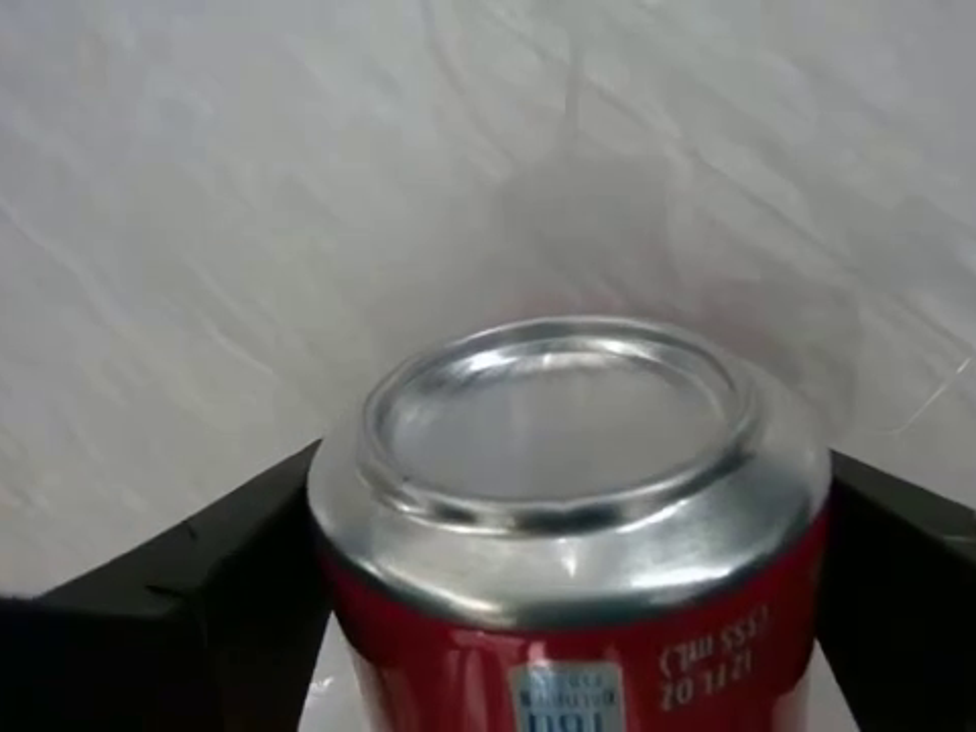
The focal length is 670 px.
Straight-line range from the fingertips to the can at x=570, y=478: 0.030m.
